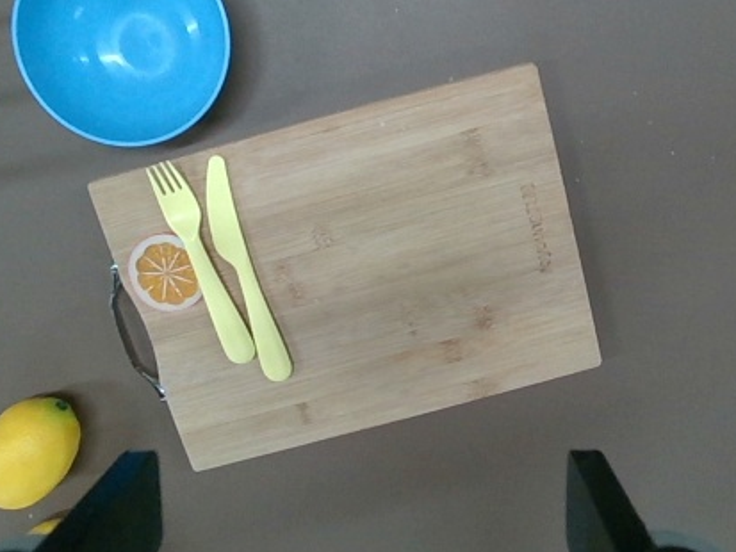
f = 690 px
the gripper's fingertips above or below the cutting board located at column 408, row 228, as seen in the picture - below
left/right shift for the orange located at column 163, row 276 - left: 16.7 cm
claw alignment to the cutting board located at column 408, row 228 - right: 1.0 cm and up: 1.5 cm
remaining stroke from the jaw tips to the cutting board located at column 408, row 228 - 34.0 cm
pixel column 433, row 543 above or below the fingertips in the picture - below
